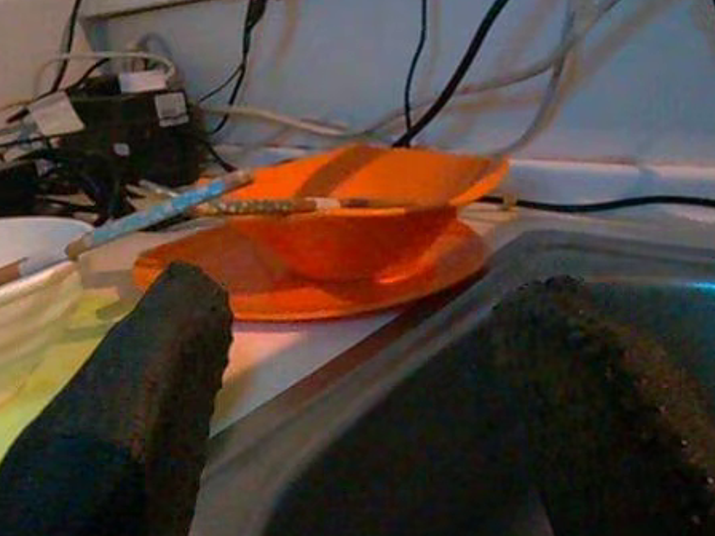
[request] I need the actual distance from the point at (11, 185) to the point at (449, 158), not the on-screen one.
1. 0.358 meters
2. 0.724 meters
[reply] 1.
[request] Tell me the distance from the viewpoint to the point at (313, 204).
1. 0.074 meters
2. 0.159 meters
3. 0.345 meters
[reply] 3.
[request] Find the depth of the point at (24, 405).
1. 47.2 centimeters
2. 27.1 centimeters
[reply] 2.
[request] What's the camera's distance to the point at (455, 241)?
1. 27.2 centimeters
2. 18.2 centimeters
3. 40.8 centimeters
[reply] 3.
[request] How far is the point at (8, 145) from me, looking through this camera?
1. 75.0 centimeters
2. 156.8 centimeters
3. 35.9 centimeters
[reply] 1.
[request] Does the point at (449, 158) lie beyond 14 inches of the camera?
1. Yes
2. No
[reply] 1.
